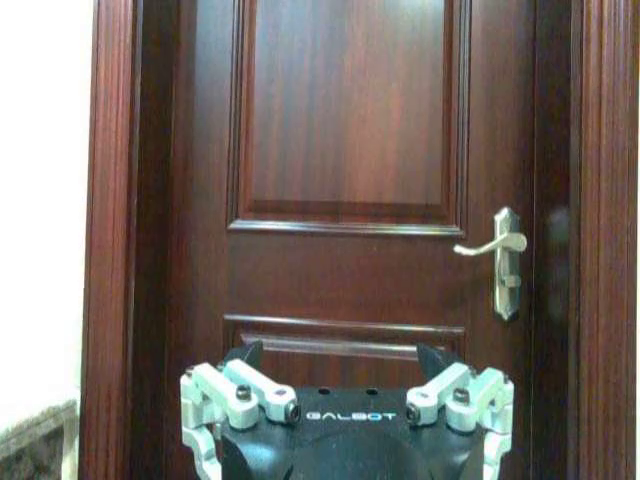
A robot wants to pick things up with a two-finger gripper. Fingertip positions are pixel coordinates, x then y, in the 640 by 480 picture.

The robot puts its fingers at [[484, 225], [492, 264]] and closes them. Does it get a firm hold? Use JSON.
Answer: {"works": true}

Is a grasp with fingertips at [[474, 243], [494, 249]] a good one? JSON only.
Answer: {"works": false, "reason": "finger_hits_object"}

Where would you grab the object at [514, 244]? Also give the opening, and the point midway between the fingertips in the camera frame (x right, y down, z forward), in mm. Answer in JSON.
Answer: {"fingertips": [[483, 233], [485, 259]], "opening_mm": 34, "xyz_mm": [275, 4, 562]}

